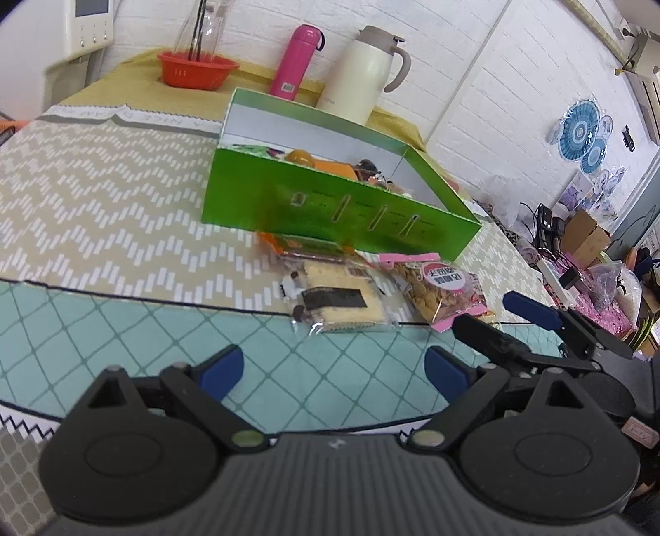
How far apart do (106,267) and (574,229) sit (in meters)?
1.756

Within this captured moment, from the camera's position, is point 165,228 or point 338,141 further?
point 338,141

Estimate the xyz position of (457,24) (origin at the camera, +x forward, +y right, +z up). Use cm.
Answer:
(59.6, 32.6, 69.3)

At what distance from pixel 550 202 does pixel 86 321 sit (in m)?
1.629

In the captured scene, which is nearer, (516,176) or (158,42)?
(158,42)

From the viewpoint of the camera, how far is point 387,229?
28.4cm

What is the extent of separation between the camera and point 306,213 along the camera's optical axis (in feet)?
0.821

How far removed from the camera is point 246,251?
0.762 feet

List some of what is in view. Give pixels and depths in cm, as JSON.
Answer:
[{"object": "green box", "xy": [330, 205], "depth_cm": 24.9}, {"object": "orange-edged pack", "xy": [305, 248], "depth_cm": 23.4}]

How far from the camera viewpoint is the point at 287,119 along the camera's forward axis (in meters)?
0.373

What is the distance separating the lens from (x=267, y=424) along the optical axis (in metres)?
0.147

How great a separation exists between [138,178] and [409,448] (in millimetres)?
299

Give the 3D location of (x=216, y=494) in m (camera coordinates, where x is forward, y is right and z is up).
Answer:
(0.041, -0.022, -0.039)

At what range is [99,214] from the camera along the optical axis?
7.33 inches

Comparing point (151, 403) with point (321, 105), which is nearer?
point (151, 403)

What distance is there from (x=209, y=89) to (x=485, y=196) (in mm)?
1006

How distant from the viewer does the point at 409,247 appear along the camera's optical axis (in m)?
0.311

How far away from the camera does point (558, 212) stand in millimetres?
1263
